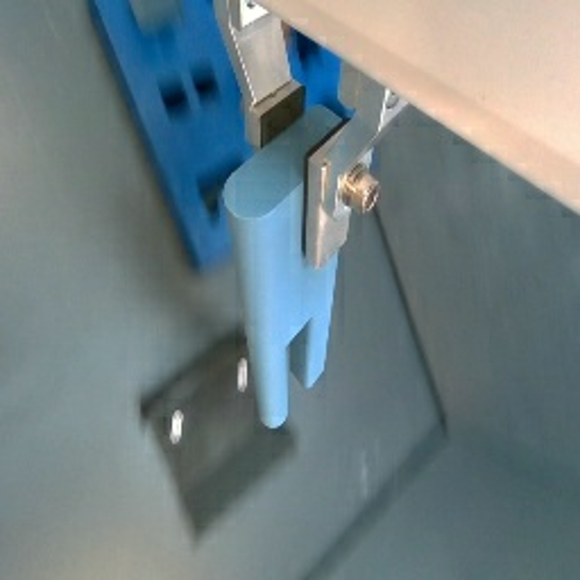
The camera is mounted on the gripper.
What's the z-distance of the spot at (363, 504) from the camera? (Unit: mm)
432 millimeters
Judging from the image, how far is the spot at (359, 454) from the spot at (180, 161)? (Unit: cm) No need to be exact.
32 centimeters
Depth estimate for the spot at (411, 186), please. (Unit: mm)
439 millimeters
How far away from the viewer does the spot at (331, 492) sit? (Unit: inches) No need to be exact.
16 inches
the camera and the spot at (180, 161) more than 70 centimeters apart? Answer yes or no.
no
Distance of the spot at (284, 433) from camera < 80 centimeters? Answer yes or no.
yes
